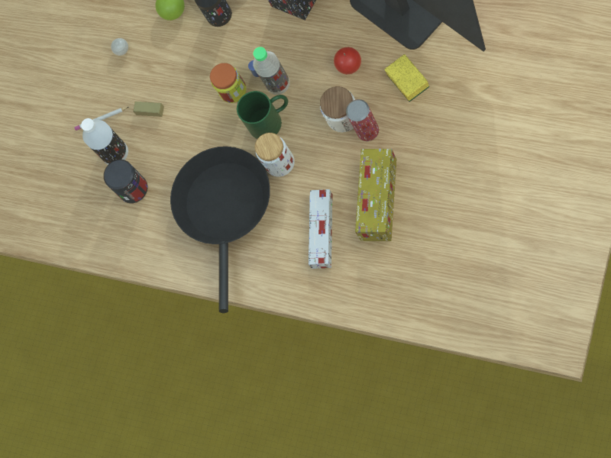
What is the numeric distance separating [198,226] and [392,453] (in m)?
0.945

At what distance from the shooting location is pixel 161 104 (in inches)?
139.56

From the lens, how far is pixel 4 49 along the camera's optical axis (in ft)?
12.189

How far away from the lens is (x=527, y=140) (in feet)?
10.934

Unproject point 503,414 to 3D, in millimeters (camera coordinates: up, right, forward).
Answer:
(-497, 529, 3943)

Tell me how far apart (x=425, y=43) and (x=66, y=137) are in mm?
900

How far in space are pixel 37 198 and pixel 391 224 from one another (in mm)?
875

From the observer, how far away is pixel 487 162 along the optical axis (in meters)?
3.338

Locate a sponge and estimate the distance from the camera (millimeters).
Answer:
(406, 78), 3408 millimeters

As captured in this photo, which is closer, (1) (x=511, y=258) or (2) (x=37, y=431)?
(1) (x=511, y=258)

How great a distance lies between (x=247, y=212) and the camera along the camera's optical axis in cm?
342.7

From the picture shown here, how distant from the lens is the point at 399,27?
11.414 feet

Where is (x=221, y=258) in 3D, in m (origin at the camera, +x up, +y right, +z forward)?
(-0.067, -0.190, 3.354)

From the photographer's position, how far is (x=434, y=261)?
10.809 feet

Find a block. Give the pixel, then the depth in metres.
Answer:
(148, 108), 3.543 metres

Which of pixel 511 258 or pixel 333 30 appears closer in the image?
pixel 511 258

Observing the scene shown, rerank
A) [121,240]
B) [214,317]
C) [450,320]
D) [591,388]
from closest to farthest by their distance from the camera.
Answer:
[450,320], [121,240], [591,388], [214,317]

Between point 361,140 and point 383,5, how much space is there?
34.0 cm

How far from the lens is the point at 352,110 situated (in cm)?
330.4
